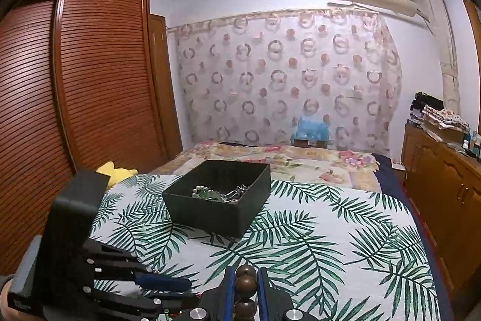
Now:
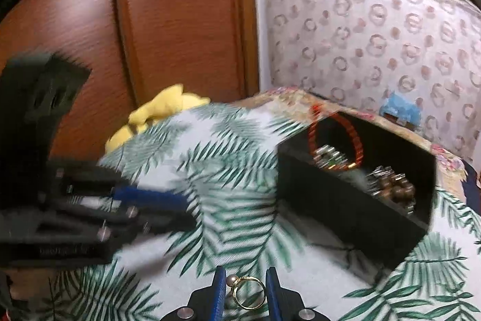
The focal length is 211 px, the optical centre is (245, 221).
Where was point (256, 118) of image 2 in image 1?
[163, 180]
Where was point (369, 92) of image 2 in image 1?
[279, 125]
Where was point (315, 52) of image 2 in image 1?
[225, 102]
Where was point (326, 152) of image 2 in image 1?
[199, 189]
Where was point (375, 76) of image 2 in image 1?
[281, 109]
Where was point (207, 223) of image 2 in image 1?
[136, 244]
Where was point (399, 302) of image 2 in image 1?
[247, 252]
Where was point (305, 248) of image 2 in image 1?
[186, 242]
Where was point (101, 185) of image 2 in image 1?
moved
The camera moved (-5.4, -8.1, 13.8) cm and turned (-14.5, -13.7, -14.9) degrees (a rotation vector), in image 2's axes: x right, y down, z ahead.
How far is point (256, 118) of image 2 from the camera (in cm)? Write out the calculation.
Match in image 1: (163, 180)
Lens distortion: too large to triangulate
Estimated depth ≈ 32.1 cm
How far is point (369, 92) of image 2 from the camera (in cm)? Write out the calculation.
Match in image 1: (279, 125)
Lens distortion: too large to triangulate
Estimated depth ≈ 137.2 cm
